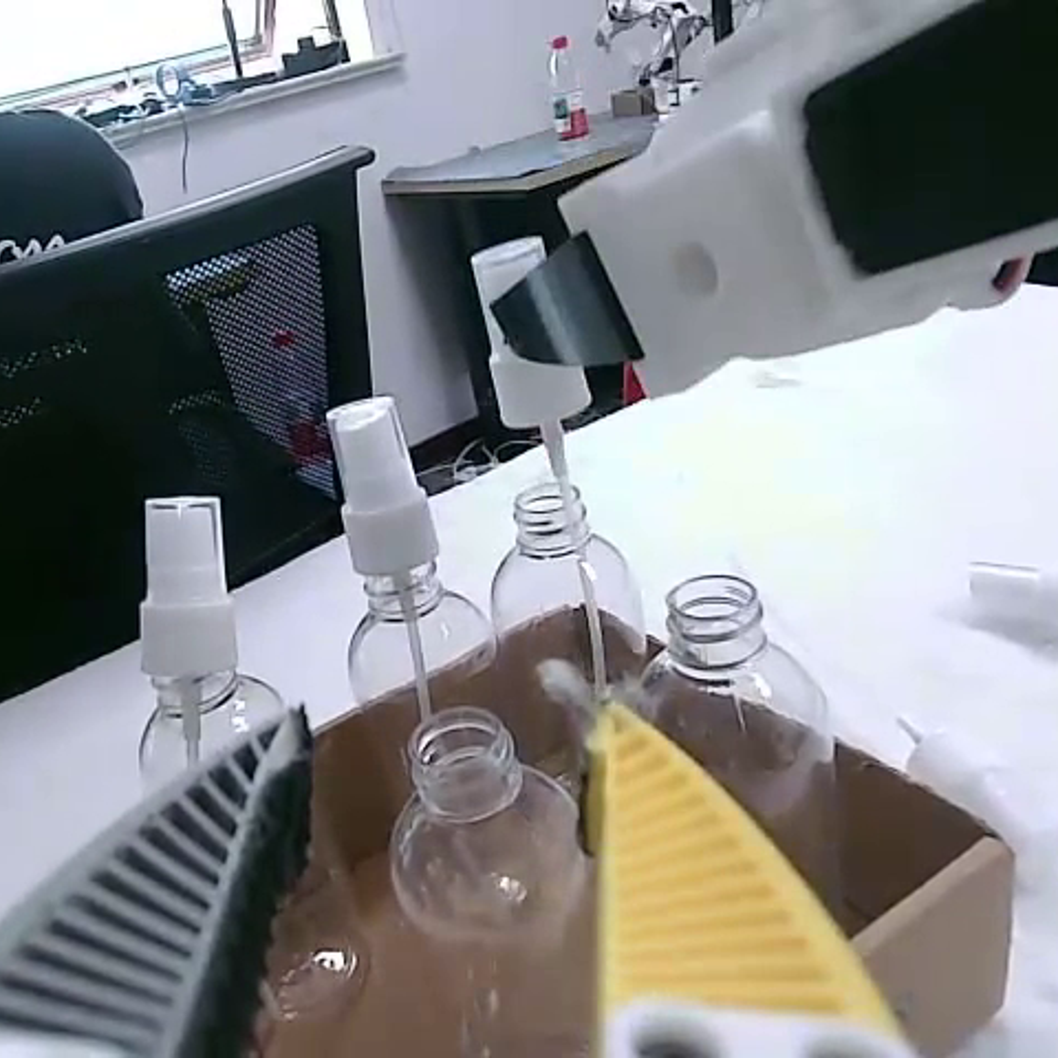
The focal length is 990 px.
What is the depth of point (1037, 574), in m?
0.356
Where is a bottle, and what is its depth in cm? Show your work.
Location: (486, 854)
Opposite edges: (393, 883), (585, 880)
Apparent size = √((585 - 393)² + (883 - 880)²) = 192 px
Real size ≈ 3.9 cm
Distance from the camera = focal length × real size / apparent size = 990 × 3.9 / 192 = 20.1 cm
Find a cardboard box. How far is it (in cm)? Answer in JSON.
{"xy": [918, 953], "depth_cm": 20.5}
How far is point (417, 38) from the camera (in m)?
2.826
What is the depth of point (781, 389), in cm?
60.4
